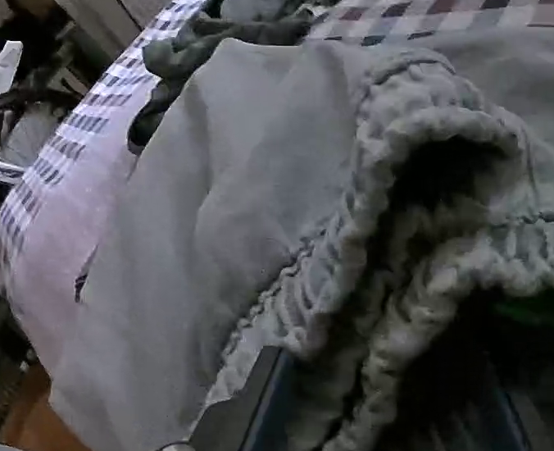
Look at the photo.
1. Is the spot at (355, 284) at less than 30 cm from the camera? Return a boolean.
True
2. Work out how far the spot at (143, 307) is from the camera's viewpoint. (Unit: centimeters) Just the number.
25.4
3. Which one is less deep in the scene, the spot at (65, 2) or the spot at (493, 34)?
spot at (493, 34)
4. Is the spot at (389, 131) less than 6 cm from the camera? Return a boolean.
False
